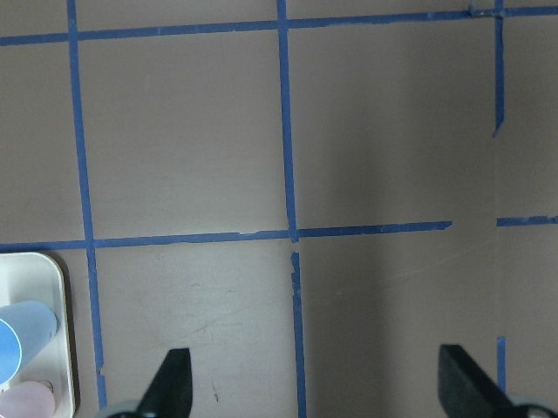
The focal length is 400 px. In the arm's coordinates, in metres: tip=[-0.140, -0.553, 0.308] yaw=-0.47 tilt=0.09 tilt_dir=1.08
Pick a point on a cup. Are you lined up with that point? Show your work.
Cup: pixel (28, 322)
Spot straight below the gripper: (294, 253)
Gap right in the image ≈ -0.284 m
Gap up in the image ≈ -0.061 m
Image right, in the arm's axes = (cos(yaw), sin(yaw)) = (cos(-0.47), sin(-0.47)) = (0.892, -0.453)
Image up, in the arm's axes = (-sin(yaw), cos(yaw)) = (0.453, 0.892)
Move = gap right * image right + gap up * image up = -0.284 * (0.892, -0.453) + (-0.061) * (0.453, 0.892) = (-0.281, 0.074) m
Goal = tip + move = (-0.140, -0.553) + (-0.281, 0.074) = (-0.421, -0.479) m
Length of the move = sqrt((-0.281)^2 + 0.074^2) = 0.291 m
Lined up (within 0.02 m)? 0.291 >= 0.02, so no
